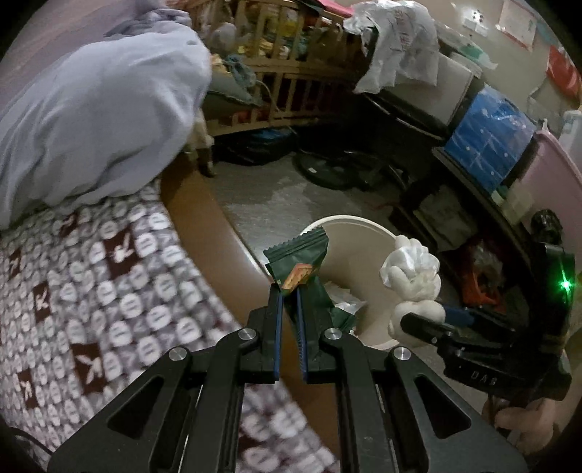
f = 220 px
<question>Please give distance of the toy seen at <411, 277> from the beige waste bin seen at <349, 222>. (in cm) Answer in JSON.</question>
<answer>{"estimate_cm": 26.6}</answer>
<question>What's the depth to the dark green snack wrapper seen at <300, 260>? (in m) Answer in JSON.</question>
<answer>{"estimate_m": 0.122}</answer>
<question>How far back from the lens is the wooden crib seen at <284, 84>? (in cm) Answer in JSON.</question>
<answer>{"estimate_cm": 81.7}</answer>
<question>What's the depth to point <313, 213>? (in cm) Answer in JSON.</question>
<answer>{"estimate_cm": 96.2}</answer>
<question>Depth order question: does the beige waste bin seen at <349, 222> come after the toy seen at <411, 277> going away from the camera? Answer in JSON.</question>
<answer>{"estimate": true}</answer>
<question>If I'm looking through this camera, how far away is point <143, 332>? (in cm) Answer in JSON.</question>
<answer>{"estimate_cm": 17.2}</answer>
